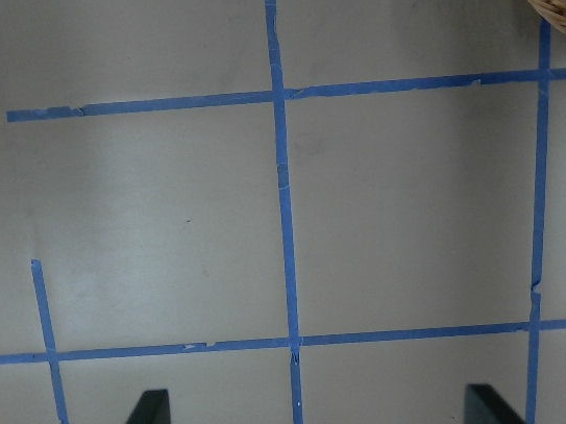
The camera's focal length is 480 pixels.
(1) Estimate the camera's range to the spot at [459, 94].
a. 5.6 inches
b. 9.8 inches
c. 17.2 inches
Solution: c
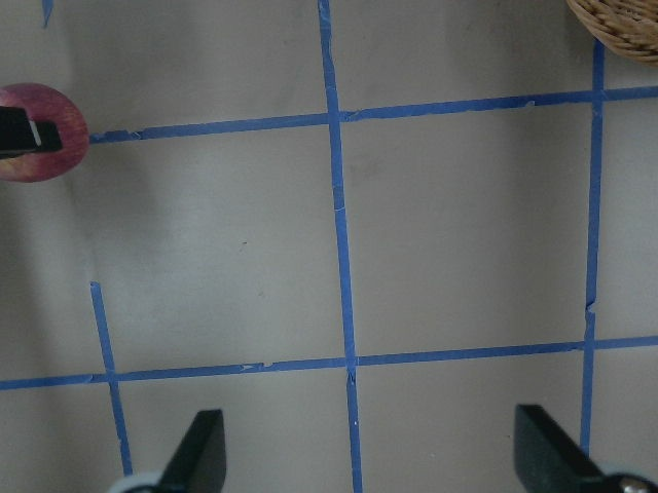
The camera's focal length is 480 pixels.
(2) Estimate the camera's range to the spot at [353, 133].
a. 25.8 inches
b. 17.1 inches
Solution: b
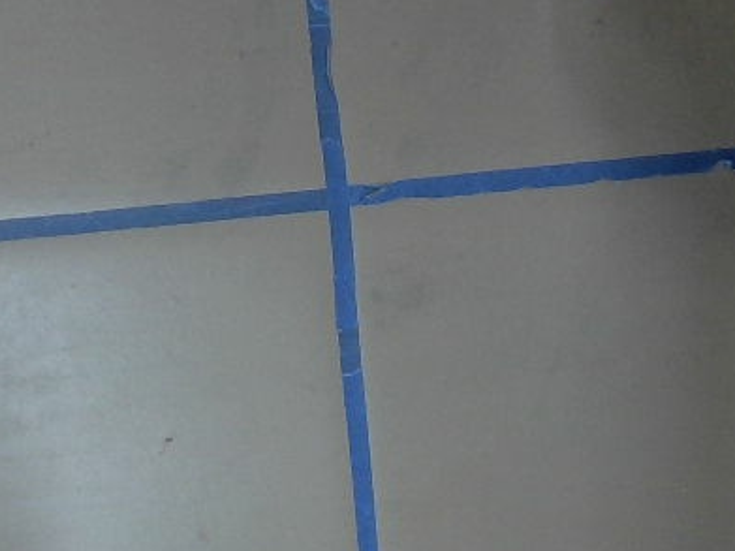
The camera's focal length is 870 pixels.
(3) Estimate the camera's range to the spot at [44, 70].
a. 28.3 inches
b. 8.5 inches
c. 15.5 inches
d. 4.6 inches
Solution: c
